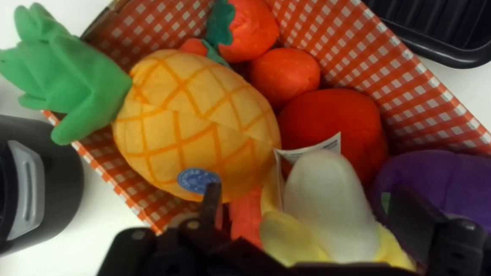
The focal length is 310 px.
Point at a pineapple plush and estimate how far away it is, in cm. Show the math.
Pixel: (191, 118)
Opposite edges: (13, 48), (273, 163)
Size in the image = √((273 - 13)² + (163 - 48)²) = 284 px
True size ≈ 14.6 cm
Depth = focal length · true size / size in the image = 310 · 14.6 / 284 = 15.9 cm
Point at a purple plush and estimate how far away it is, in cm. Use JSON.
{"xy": [465, 183], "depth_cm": 16.0}
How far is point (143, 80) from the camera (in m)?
0.16
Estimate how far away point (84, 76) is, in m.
0.16
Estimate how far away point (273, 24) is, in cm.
23.6
